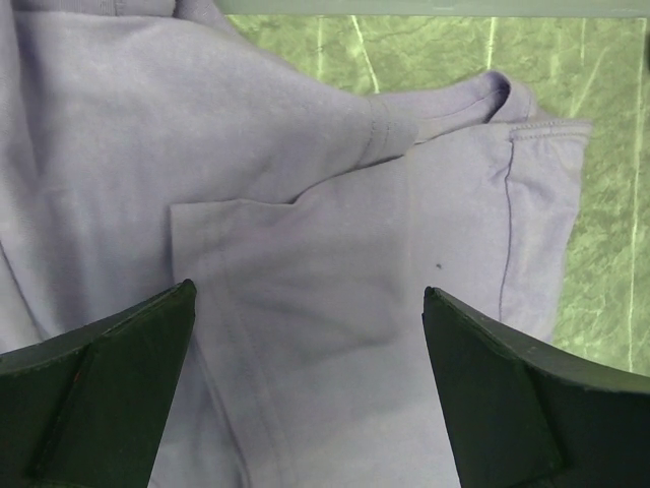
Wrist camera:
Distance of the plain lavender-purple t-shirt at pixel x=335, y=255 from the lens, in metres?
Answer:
around 0.186 metres
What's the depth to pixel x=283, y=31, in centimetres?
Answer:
around 17.4 centimetres
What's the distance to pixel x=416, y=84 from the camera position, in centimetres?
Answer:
around 20.3 centimetres
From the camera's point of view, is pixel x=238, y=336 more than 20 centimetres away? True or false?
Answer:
false
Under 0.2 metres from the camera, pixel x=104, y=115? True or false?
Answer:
true
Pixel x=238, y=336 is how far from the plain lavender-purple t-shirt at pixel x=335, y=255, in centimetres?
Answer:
around 5.7 centimetres
